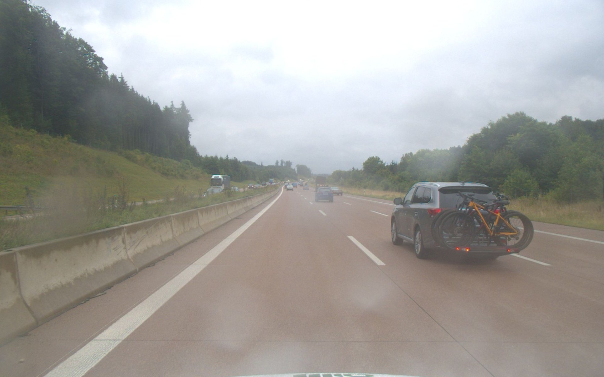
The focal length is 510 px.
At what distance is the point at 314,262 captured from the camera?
10238 mm

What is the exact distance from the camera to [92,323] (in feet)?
18.6

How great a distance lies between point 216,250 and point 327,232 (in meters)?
5.99

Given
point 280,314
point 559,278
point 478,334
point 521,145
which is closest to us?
point 478,334

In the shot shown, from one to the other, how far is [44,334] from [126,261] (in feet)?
11.0

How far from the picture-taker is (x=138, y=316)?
6.01m

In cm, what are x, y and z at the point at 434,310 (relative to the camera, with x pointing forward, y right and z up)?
(641, 161, -151)

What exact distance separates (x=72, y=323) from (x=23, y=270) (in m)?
0.76

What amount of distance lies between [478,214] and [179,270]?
17.5 ft

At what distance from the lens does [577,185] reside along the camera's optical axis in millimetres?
48657

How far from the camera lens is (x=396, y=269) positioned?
9.71m

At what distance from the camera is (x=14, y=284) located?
5345 mm

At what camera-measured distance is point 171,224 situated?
12.3m

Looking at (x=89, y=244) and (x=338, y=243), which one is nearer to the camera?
(x=89, y=244)

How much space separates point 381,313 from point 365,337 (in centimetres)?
118

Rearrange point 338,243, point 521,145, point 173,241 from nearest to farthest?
point 173,241, point 338,243, point 521,145

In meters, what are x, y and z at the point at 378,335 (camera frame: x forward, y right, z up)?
(5.29, 0.75, -1.49)

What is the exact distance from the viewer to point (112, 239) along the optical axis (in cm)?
829

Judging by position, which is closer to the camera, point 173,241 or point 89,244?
point 89,244

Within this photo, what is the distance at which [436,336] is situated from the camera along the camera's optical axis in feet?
17.5

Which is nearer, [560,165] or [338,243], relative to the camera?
[338,243]

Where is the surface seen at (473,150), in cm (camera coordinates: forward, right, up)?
(7159, 2355, 471)

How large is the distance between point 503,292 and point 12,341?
6.61 metres
